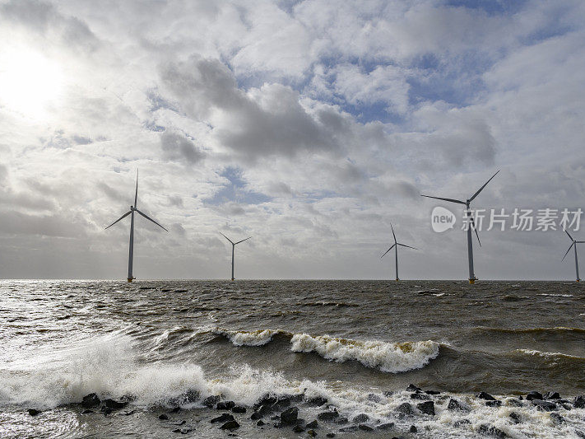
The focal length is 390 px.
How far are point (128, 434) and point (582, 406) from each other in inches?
516

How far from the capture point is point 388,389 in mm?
14079

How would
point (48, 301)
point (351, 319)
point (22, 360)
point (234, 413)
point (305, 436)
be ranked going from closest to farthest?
point (305, 436), point (234, 413), point (22, 360), point (351, 319), point (48, 301)

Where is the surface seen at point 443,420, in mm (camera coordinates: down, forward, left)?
(5466, 10601, -4102)

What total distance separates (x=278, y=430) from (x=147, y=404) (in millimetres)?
5070

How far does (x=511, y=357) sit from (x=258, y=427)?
13047 mm

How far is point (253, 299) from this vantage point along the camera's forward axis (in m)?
54.9

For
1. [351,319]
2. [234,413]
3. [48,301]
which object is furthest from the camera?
[48,301]

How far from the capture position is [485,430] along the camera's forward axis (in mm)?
9882

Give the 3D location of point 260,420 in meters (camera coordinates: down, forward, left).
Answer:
(5.67, 10.90, 0.91)

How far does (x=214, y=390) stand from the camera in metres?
13.5

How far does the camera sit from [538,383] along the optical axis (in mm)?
14793

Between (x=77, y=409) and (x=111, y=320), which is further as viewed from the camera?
(x=111, y=320)

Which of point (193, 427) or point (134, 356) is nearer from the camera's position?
point (193, 427)

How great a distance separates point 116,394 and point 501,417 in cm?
1235

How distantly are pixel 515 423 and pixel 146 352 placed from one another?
17444 mm

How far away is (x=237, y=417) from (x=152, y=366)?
8.36 metres

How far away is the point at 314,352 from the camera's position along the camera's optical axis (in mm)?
19593

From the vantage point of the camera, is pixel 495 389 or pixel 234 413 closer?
pixel 234 413

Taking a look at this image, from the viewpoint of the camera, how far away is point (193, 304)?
47.8 metres

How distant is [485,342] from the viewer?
2119 cm

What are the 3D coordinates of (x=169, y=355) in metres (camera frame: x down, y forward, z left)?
(7.16, 20.20, 6.48)

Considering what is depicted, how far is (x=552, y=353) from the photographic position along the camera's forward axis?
18.0 meters
